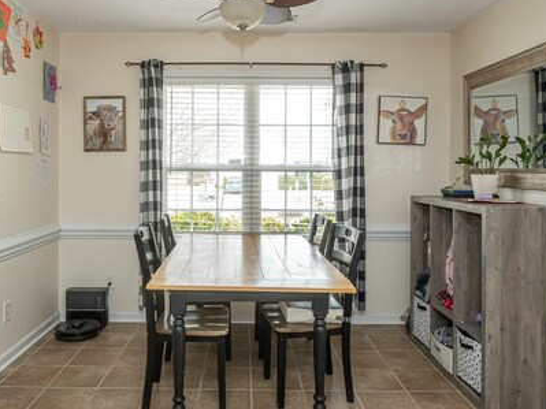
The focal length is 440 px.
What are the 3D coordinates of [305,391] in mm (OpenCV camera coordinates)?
(179, 1073, 2609)

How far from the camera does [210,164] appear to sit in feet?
12.3

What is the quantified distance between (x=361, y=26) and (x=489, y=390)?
2658 millimetres

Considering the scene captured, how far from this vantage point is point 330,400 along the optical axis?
8.33ft

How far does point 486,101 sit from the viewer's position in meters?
3.25

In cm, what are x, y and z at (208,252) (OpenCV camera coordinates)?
(-41, 30, 273)

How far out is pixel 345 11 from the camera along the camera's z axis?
320 cm

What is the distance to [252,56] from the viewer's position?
3652 mm

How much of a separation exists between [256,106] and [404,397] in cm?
238

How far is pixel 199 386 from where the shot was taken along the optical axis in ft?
8.60

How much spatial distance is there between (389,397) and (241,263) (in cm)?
114

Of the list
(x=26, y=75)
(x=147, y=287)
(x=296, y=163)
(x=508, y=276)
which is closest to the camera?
(x=147, y=287)

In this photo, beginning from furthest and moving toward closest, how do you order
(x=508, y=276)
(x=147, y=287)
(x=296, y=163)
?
(x=296, y=163) → (x=508, y=276) → (x=147, y=287)

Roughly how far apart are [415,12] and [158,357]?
2983mm

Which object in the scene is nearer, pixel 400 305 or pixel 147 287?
pixel 147 287

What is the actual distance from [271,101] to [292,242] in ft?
4.22

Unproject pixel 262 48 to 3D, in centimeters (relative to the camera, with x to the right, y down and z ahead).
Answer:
(-10, -131, 365)

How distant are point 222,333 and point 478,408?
4.74ft

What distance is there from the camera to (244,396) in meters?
2.54

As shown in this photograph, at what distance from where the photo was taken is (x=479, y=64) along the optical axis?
3.33 metres

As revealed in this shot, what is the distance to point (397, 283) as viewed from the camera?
386cm

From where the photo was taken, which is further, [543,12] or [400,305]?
[400,305]

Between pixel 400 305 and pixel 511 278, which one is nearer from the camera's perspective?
pixel 511 278
